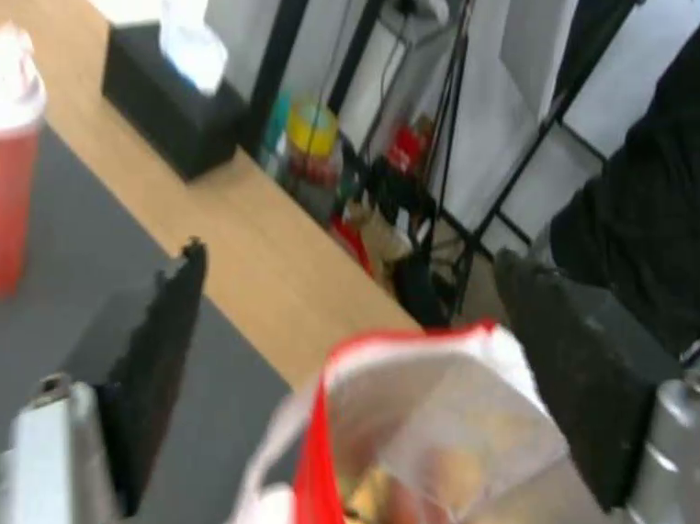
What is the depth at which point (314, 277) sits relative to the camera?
751 millimetres

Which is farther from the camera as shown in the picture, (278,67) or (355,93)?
(355,93)

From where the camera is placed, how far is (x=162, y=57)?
696 mm

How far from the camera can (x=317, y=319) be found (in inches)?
27.63

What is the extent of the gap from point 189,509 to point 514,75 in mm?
1506

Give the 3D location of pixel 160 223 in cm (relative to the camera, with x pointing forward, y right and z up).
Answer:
(64.0, -28.0, 4.3)

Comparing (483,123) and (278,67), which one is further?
(483,123)

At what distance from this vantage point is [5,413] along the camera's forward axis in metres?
0.41

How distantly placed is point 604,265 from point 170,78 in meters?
0.76

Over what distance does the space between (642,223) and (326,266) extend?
0.52 metres

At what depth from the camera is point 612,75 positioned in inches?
87.73

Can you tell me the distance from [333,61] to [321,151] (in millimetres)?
367

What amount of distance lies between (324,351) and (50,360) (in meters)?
0.36

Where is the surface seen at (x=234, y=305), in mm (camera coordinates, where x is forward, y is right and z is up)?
(632, -167, -47)

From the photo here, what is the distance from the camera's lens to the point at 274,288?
27.09 inches

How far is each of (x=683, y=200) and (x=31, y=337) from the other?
35.66 inches

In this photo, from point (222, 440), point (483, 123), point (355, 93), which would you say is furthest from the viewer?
point (483, 123)

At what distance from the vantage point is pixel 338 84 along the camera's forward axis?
139.6cm

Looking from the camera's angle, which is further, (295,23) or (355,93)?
(355,93)

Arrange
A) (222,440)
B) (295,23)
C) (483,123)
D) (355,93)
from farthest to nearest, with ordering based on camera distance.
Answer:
(483,123) > (355,93) > (295,23) > (222,440)

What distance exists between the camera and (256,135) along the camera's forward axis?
0.92m

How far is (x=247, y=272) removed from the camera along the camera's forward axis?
67.7cm

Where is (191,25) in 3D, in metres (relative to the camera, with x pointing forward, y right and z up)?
(0.670, -0.244, 0.272)
